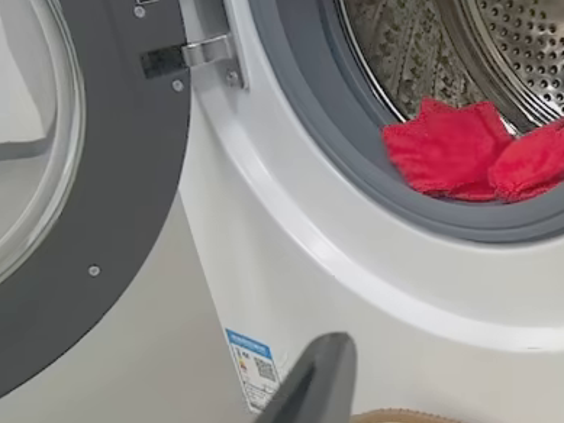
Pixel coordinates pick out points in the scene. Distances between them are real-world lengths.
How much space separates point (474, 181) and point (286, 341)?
0.26 m

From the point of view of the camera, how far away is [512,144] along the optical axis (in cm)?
48.5

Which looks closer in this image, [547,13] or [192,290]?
[547,13]

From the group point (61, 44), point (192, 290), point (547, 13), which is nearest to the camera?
point (61, 44)

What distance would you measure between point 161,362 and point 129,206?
0.41m

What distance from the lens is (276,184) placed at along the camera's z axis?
0.59 meters

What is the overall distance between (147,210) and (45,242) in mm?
72

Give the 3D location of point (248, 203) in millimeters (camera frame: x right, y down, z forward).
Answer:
(-25, -7, 608)

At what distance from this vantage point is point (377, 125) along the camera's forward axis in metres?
0.56

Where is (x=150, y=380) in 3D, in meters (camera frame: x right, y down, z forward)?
(-0.149, 0.198, 0.890)

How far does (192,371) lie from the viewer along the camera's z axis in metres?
0.89

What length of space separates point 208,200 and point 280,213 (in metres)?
0.09

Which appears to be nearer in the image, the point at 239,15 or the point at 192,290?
the point at 239,15

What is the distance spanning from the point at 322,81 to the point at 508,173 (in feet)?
0.52

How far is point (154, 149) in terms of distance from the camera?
550 mm

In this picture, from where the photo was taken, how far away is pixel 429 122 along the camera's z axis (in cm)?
52.7

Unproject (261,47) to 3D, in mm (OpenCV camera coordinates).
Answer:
(-13, -121, 544)

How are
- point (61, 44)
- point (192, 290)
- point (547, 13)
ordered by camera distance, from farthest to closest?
1. point (192, 290)
2. point (547, 13)
3. point (61, 44)

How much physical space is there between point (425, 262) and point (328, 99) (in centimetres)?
14.2

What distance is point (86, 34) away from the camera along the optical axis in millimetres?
499

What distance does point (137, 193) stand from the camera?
549mm

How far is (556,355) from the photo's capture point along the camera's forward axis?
0.44m
